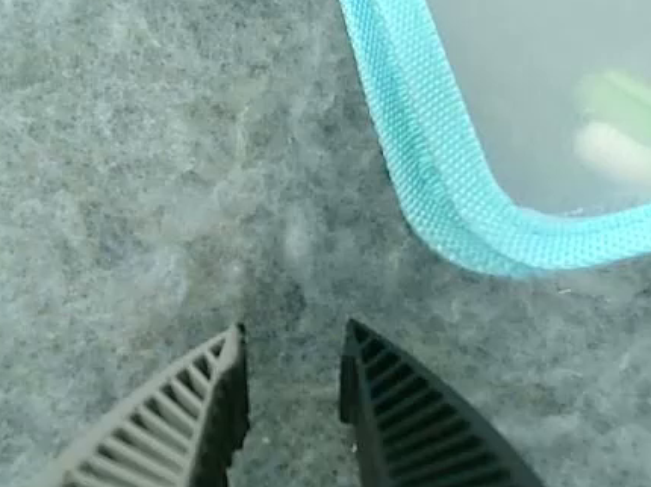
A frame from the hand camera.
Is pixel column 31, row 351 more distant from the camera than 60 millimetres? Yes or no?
yes

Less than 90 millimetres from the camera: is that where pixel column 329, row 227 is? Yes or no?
no

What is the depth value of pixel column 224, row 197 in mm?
154

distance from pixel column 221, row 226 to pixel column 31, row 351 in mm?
47

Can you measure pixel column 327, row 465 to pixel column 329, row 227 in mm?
52

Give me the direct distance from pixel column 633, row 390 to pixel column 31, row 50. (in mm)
157

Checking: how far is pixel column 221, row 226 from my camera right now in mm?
152

